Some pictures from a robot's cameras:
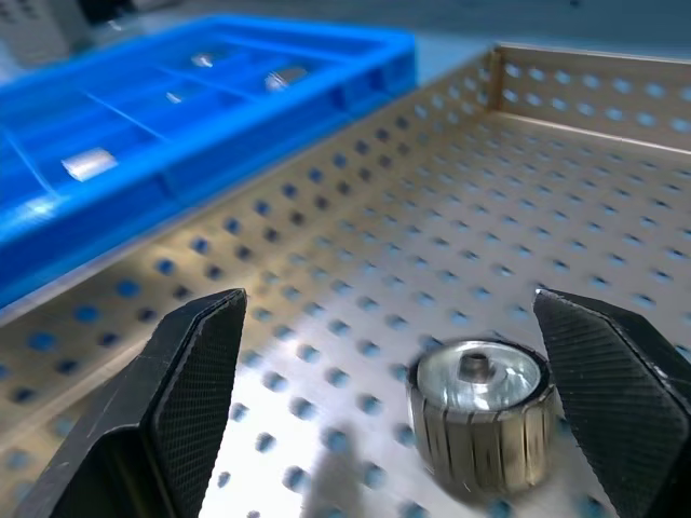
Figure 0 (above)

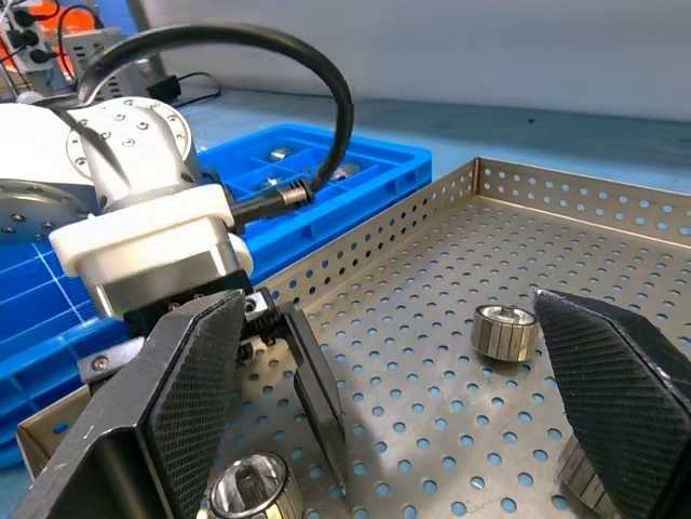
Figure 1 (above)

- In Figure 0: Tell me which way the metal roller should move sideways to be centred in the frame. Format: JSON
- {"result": "left"}
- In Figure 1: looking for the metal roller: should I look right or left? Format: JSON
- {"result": "right"}
